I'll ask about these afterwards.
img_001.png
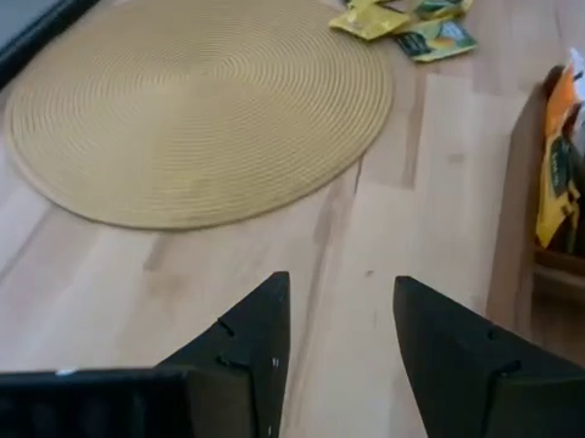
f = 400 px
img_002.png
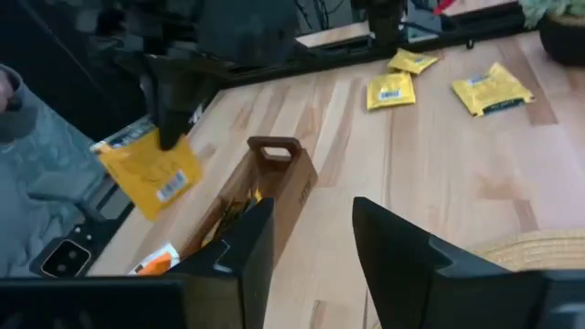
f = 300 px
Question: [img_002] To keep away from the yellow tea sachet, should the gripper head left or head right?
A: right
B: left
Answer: B

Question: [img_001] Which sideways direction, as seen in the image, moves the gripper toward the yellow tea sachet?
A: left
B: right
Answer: B

